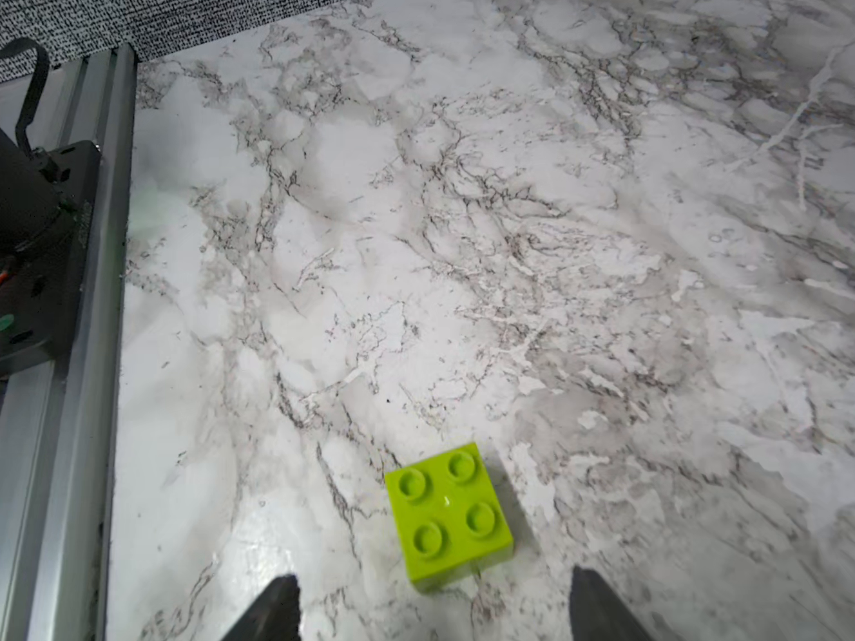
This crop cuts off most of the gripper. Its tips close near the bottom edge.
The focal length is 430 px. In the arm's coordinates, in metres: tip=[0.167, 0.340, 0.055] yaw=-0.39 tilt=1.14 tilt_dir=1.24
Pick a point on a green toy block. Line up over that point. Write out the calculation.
Green toy block: at (452, 526)
Where the gripper would land: (451, 636)
Error right in the image: about 0.003 m
Error up in the image: about 0.025 m
Image right, in the arm's axes = (cos(yaw), sin(yaw)) = (cos(-0.39), sin(-0.39)) = (0.925, -0.380)
Image up, in the arm's axes = (-sin(yaw), cos(yaw)) = (0.380, 0.925)
Move = error right * image right + error up * image up = 0.003 * (0.925, -0.380) + 0.025 * (0.380, 0.925) = (0.012, 0.022) m
New position = tip + move = (0.167, 0.340) + (0.012, 0.022) = (0.179, 0.362) m
Length of the move = sqrt(0.012^2 + 0.022^2) = 0.025 m
Lined up before the move (within 0.02 m)? 0.025 >= 0.02, so no
